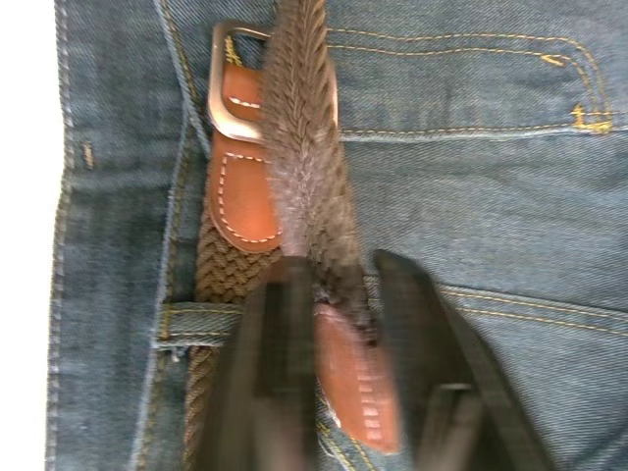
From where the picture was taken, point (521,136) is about 166mm away.
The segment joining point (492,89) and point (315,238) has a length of 121mm.
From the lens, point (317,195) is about 93mm away.
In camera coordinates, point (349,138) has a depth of 148mm.
